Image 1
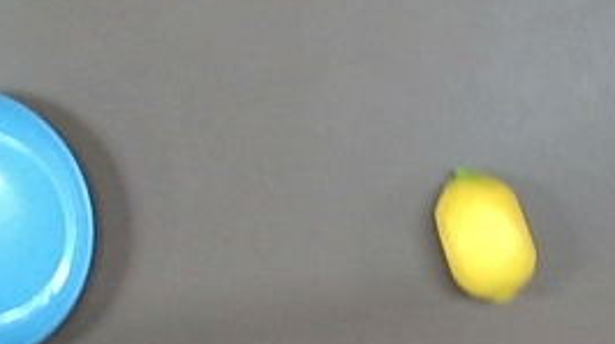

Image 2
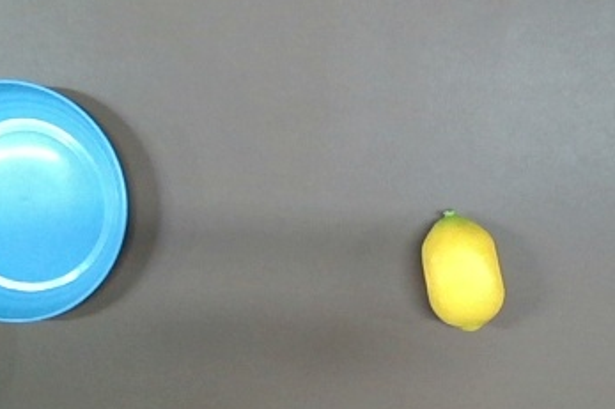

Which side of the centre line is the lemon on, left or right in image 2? right
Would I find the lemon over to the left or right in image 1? right
